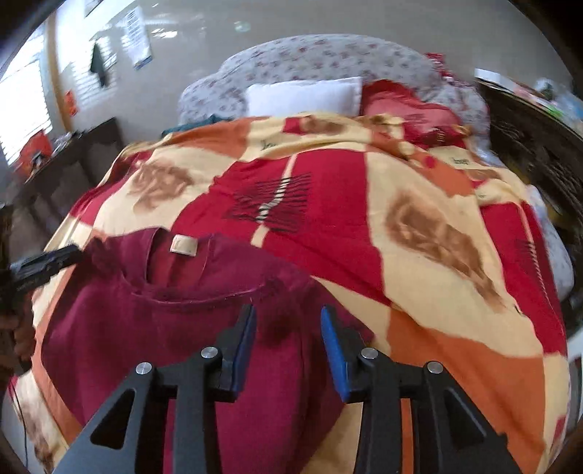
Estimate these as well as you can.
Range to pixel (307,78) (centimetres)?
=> Approximately 63.3 cm.
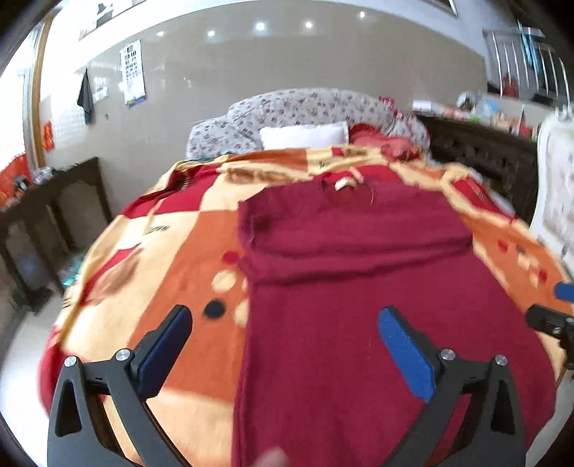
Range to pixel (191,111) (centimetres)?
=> Approximately 113.5 cm.
